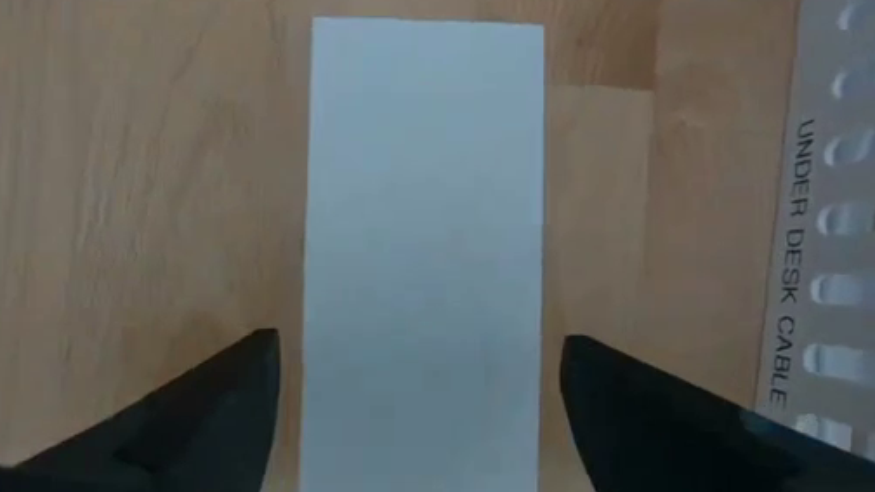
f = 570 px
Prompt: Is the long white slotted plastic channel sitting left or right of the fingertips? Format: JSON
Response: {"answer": "right"}

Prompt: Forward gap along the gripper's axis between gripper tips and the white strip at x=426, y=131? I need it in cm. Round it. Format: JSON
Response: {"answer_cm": 4}

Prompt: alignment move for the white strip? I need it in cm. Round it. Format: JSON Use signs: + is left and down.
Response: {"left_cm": 0, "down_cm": -4}

